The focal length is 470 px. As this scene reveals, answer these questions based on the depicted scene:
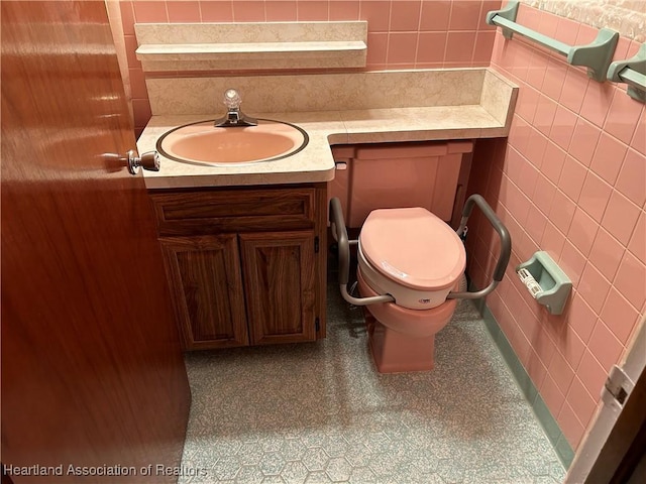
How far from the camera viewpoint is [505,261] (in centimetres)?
148

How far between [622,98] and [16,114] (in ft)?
3.88

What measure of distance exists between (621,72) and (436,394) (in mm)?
1099

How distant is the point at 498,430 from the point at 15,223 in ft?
4.74

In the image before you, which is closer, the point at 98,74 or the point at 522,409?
the point at 98,74

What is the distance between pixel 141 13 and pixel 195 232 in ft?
2.41

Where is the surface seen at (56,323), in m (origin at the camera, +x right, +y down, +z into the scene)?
(-0.38, 0.11, 0.66)

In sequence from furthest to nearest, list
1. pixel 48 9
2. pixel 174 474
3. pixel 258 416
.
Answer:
pixel 258 416 → pixel 174 474 → pixel 48 9

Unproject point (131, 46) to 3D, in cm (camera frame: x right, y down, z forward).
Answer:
(-63, -64, 154)

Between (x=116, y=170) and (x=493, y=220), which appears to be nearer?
(x=116, y=170)

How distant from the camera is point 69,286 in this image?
70 cm

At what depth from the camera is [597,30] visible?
3.73 ft

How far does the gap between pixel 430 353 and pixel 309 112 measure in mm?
980

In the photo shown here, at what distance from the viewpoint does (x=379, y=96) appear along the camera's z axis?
1730 millimetres

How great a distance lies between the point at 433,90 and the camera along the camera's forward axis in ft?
5.71

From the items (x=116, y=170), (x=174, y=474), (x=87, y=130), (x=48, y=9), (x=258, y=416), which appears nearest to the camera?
(x=48, y=9)

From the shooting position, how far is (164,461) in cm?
121

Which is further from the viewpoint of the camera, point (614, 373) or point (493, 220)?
point (493, 220)

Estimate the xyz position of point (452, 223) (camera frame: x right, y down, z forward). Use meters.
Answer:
(0.54, -0.08, 1.95)

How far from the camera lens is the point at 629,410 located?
2.10 ft

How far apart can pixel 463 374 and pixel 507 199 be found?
64 centimetres

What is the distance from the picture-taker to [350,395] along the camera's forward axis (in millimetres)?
1604

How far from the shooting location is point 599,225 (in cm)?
117
